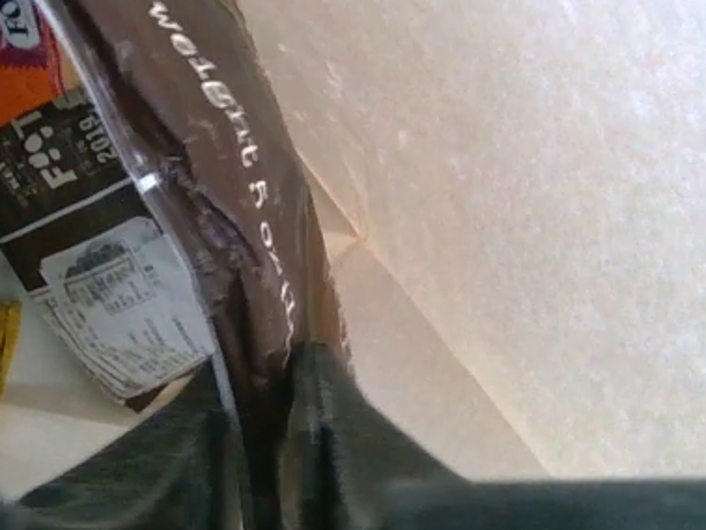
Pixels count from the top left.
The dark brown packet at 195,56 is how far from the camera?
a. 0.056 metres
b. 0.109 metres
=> b
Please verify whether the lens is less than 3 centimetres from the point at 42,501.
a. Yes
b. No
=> b
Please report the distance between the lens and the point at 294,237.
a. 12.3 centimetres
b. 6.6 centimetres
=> a
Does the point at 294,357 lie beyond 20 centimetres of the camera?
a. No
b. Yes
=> a
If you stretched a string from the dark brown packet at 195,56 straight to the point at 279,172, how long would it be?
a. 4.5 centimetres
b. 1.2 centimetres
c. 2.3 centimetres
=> c
